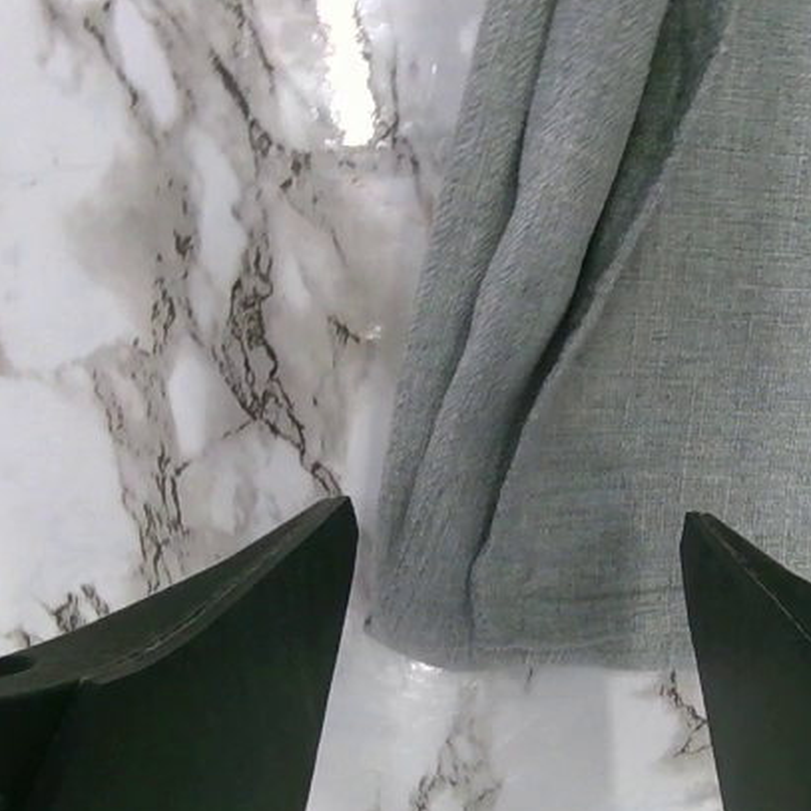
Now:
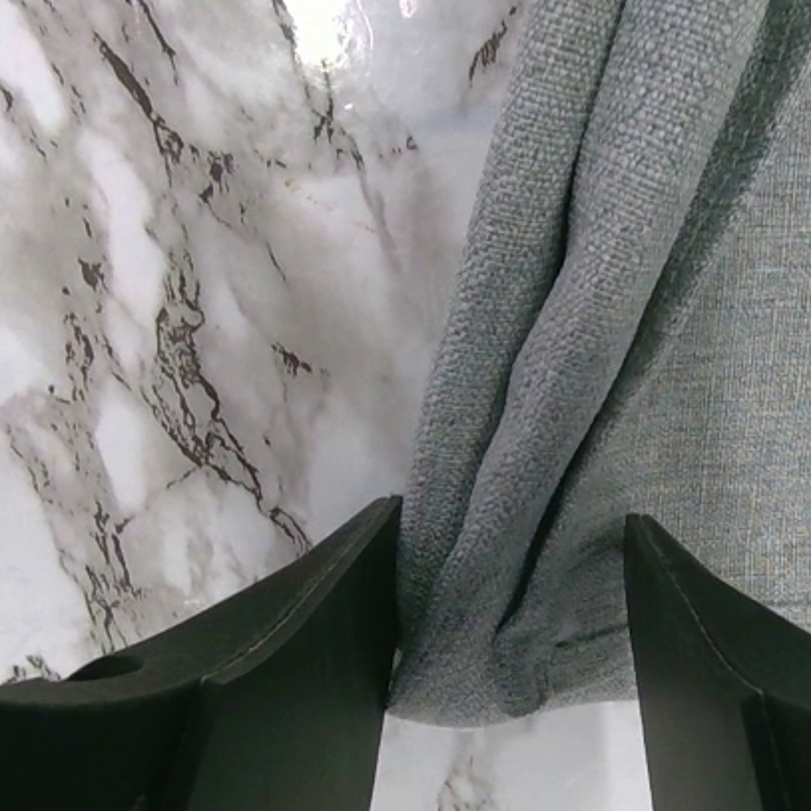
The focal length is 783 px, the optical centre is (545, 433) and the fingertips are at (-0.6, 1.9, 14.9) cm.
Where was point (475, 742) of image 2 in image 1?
[476, 702]
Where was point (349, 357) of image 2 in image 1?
[391, 332]
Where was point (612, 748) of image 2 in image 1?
[612, 718]
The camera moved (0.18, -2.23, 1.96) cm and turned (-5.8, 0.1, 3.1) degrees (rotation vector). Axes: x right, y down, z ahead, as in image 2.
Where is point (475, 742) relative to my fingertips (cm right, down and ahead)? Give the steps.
In image 1: (476, 702)
Lens distortion: small
Corrected for the turn = (476, 702) rotated by (5.8, -0.1, -3.1) degrees = (489, 619)
Parallax in y = 619 - 742 = -123 px
Pixels from centre = 619 - 433 = 186 px
Depth = (focal length · move down - pixels from centre · move ahead) / parallax = (783 · (-2.23) - 186 · 1.96) / (-123) = (-1746.09 - 364.56) / (-123) = -2110.65 / (-123) = 17.2 cm
Right of the camera = (x - centre x) · depth / focal length = (475 - 545) · 17.2 / 783 = -1.5 cm
Down from the camera = (y - centre y) · depth / focal length = (742 - 433) · 17.2 / 783 = 6.8 cm
From the fingertips = (right, down, depth) - fingertips = (-1.5, 6.8, 17.2) - (-0.6, 1.9, 14.9) = (-0.9, 4.9, 2.3) cm
Between the fingers? no
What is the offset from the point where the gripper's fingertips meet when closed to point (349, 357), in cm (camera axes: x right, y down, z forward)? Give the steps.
In image 1: (391, 332)
Lens distortion: small
Corrected for the turn = (391, 332) rotated by (5.8, -0.1, -3.1) degrees = (379, 259)
Parallax in y = 259 - 357 = -98 px
Pixels from centre = 259 - 433 = -174 px
Depth = (focal length · move down - pixels from centre · move ahead) / parallax = (783 · (-2.23) - (-174) · 1.96) / (-98) = (-1746.09 - (-341.04)) / (-98) = -1405.05 / (-98) = 14.3 cm
Right of the camera = (x - centre x) · depth / focal length = (349 - 545) · 14.3 / 783 = -3.6 cm
Down from the camera = (y - centre y) · depth / focal length = (357 - 433) · 14.3 / 783 = -1.4 cm
From the fingertips = (right, down, depth) - fingertips = (-3.6, -1.4, 14.3) - (-0.6, 1.9, 14.9) = (-3.0, -3.3, -0.6) cm
Between the fingers? no
